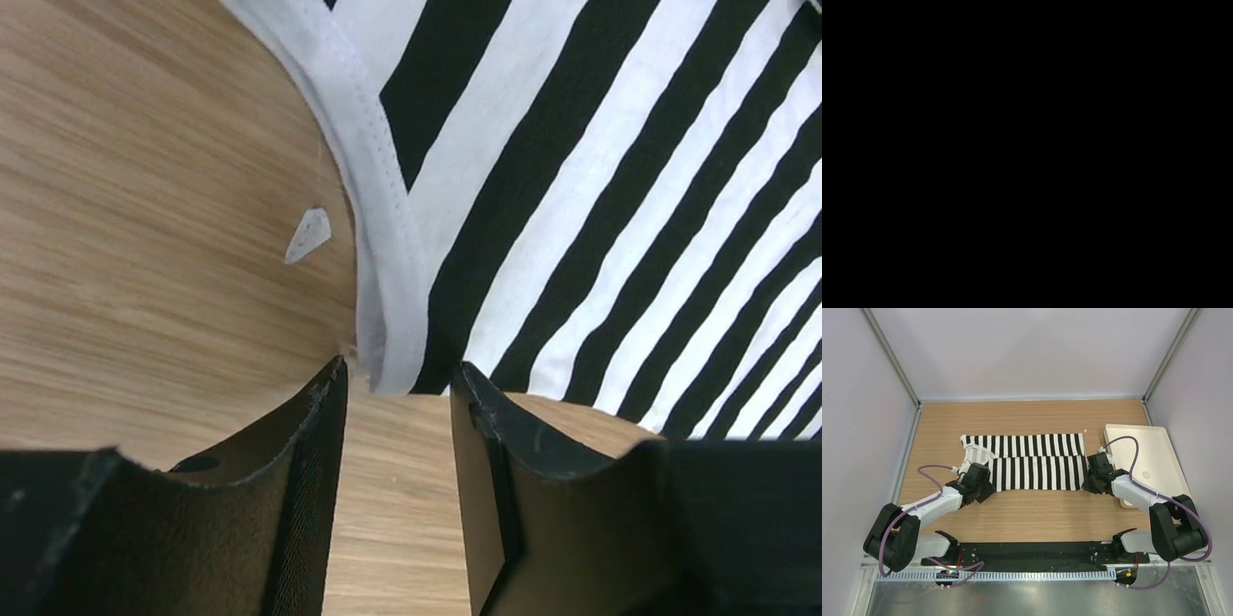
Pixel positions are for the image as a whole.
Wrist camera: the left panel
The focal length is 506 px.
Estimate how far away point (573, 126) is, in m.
0.147
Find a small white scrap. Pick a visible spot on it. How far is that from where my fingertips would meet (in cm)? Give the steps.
Where the fingertips would meet: pixel (400, 372), depth ~ 14.9 cm
Small white scrap: pixel (309, 233), depth ~ 13.1 cm
Ahead = object depth - fingertip depth = 13.1 - 14.9 = -1.8 cm
Right of the fingertips ~ -2.3 cm
Down from the fingertips ~ -3.8 cm
Distance = sqrt(ahead**2 + right**2 + down**2) = sqrt((-1.8)**2 + (-2.3)**2 + (-3.8)**2) = 4.8 cm
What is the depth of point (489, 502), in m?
0.084
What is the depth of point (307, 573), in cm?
8.8
